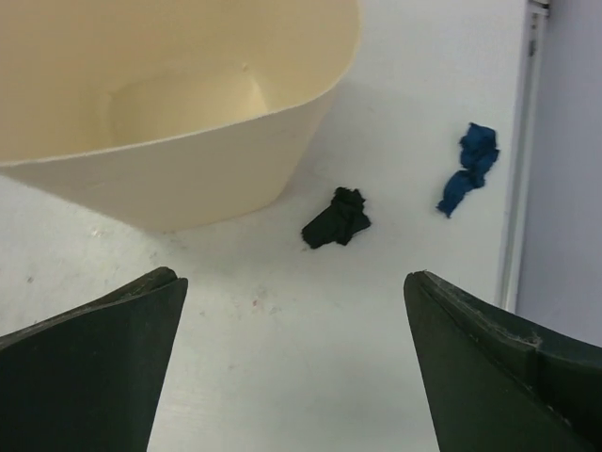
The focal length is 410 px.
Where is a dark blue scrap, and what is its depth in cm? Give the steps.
Location: (479, 141)
Endpoints: (459, 203), (486, 127)
Apparent size = √((486 − 459)² + (203 − 127)²) = 81 px
Real size ≈ 9.2 cm
Distance from the camera = focal length × real size ÷ apparent size = 410 × 9.2 ÷ 81 = 46.6 cm
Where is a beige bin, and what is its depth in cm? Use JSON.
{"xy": [141, 104], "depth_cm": 43.6}
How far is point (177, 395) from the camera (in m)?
0.395
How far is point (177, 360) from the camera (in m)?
0.400
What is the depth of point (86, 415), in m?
0.082
